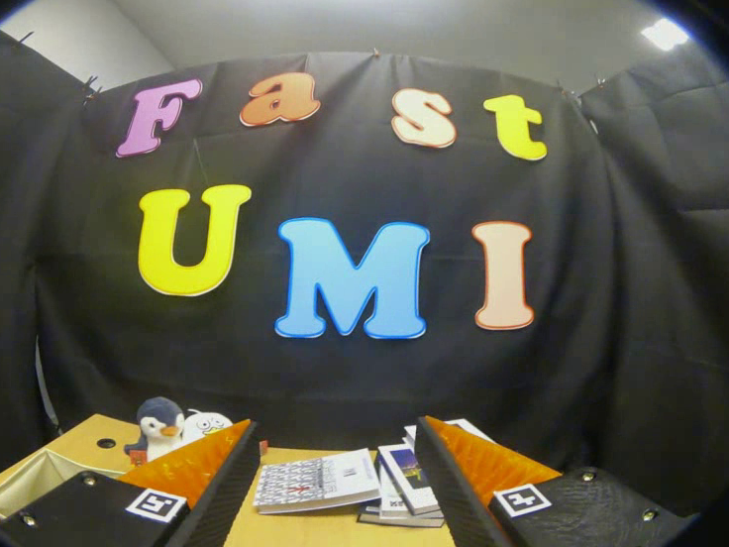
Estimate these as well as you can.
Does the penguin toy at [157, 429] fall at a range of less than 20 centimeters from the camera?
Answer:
No
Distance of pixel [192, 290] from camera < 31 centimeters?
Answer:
No
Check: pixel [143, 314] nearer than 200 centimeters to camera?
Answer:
Yes
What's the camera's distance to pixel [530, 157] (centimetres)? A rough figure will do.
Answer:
80 centimeters
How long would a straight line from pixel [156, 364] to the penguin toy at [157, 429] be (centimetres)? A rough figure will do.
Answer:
31 centimeters
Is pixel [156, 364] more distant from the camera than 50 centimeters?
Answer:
Yes
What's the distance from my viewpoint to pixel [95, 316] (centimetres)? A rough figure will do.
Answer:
71 centimeters
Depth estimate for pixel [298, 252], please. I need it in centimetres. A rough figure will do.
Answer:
75 centimeters
